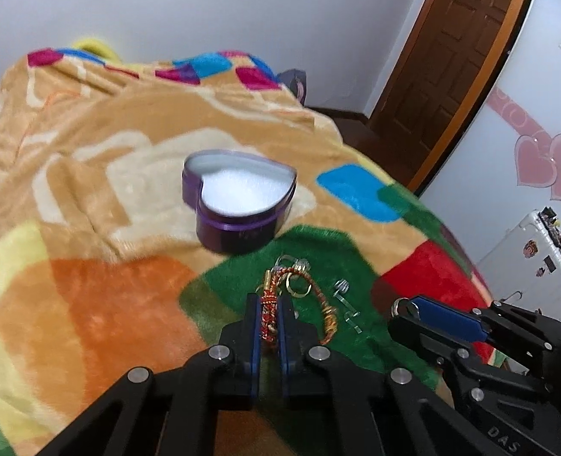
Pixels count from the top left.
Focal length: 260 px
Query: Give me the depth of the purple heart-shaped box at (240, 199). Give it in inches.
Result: 8.2 inches
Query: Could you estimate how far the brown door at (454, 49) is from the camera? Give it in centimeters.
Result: 118.9 centimeters
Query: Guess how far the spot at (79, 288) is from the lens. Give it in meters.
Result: 0.115 meters
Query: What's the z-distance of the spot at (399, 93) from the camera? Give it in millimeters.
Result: 1716 millimeters
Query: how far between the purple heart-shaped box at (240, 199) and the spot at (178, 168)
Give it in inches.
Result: 3.6 inches
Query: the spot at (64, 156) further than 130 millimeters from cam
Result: yes
